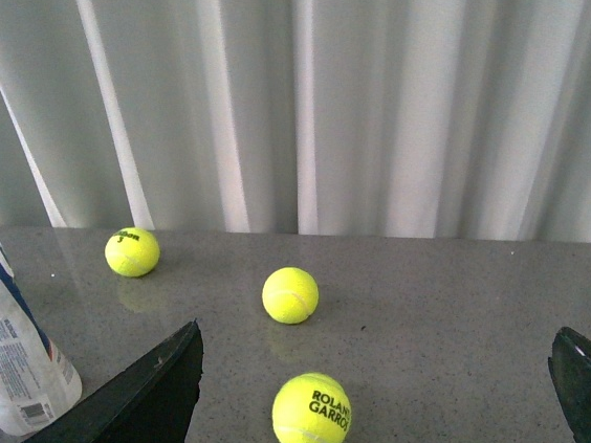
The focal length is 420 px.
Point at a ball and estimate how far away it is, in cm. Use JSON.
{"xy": [310, 407], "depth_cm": 33.3}
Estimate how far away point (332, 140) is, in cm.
63.9
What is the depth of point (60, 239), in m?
0.669
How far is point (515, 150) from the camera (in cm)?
65.3
